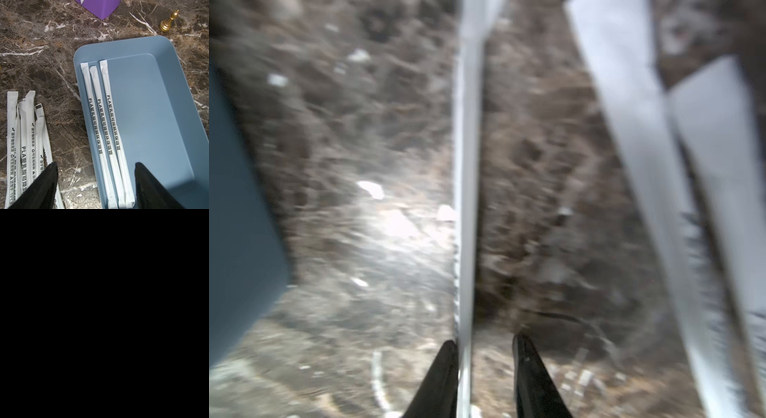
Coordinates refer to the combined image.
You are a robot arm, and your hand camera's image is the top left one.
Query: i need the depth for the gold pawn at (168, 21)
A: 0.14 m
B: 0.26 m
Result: B
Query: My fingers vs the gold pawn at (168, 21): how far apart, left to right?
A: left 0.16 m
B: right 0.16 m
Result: B
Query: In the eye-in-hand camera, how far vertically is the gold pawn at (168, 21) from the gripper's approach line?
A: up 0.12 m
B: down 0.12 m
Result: A
